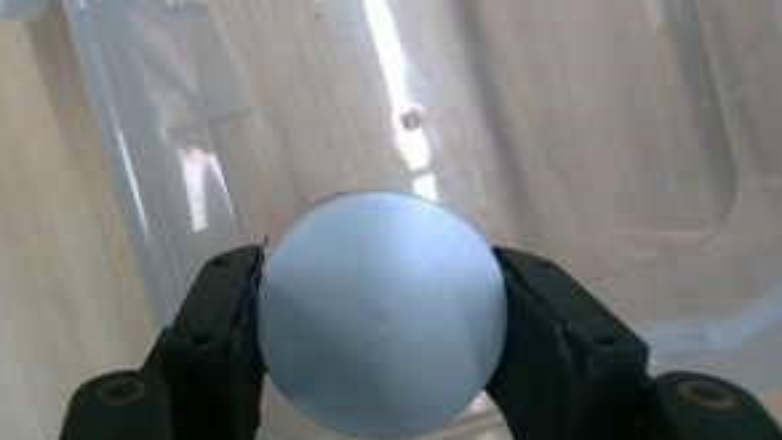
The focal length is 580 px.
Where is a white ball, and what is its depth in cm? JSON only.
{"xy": [382, 292], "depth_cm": 8.7}
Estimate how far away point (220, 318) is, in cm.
7.7
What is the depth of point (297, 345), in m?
0.088
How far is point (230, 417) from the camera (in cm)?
7.3
